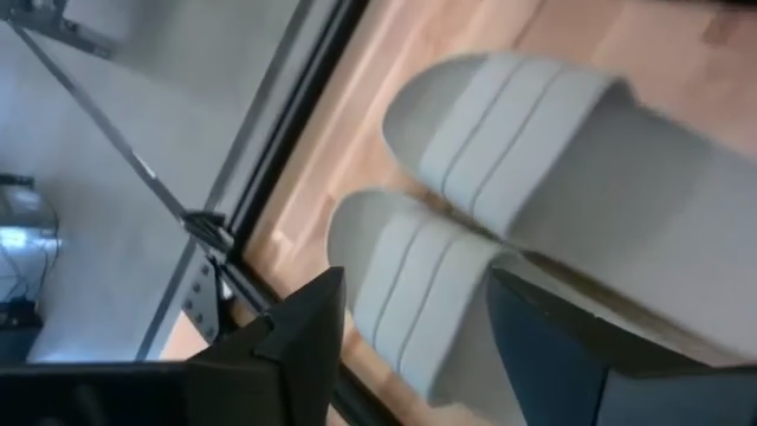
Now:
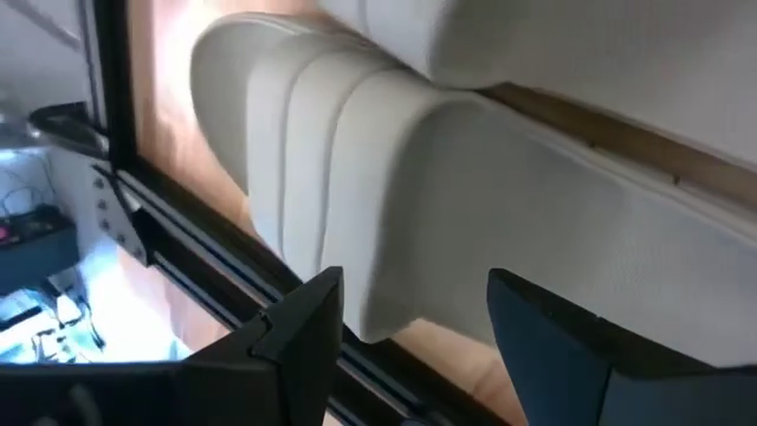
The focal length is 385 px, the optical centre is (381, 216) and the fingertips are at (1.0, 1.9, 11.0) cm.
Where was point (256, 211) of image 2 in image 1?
[361, 308]
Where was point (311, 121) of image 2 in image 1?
[425, 254]
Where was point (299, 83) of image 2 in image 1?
[420, 233]
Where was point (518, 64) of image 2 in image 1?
[551, 241]
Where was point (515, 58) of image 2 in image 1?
[550, 238]
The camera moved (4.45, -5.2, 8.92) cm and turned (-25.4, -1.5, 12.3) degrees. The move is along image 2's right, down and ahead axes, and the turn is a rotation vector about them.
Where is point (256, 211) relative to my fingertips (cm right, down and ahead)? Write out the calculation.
In image 1: (361, 308)
Lens distortion: small
Corrected for the turn = (361, 308) rotated by (25.4, 1.5, -12.3) degrees = (373, 137)
Parallax in x = 373 - 256 = 117 px
Pixels from centre = 373 - 381 = -8 px
Depth = (focal length * move right - pixels from centre * move ahead) / parallax = (385 * 4.45 - (-8) * 8.92) / 117 = (1713.25 - (-71.36)) / 117 = 1784.61 / 117 = 15.3 cm
Right of the camera = (x - centre x) * depth / focal length = (256 - 381) * 15.3 / 385 = -5.0 cm
Down from the camera = (y - centre y) * depth / focal length = (211 - 216) * 15.3 / 385 = -0.2 cm
From the fingertips = (right, down, depth) - fingertips = (-5.0, -0.2, 15.3) - (1.0, 1.9, 11.0) = (-6.0, -2.1, 4.3) cm
If I closed now, would that point be between the fingertips? no
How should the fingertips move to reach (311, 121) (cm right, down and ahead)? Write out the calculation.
In image 1: (425, 254)
Lens distortion: small
Corrected for the turn = (425, 254) rotated by (25.4, 1.5, -12.3) degrees = (427, 66)
Parallax in x = 427 - 311 = 116 px
Pixels from centre = 427 - 381 = 46 px
Depth = (focal length * move right - pixels from centre * move ahead) / parallax = (385 * 4.45 - 46 * 8.92) / 116 = (1713.25 - 410.32) / 116 = 1302.93 / 116 = 11.2 cm
Right of the camera = (x - centre x) * depth / focal length = (311 - 381) * 11.2 / 385 = -2.0 cm
Down from the camera = (y - centre y) * depth / focal length = (121 - 216) * 11.2 / 385 = -2.8 cm
From the fingertips = (right, down, depth) - fingertips = (-2.0, -2.8, 11.2) - (1.0, 1.9, 11.0) = (-3.0, -4.7, 0.2) cm
If I closed now, would that point be between the fingertips? no
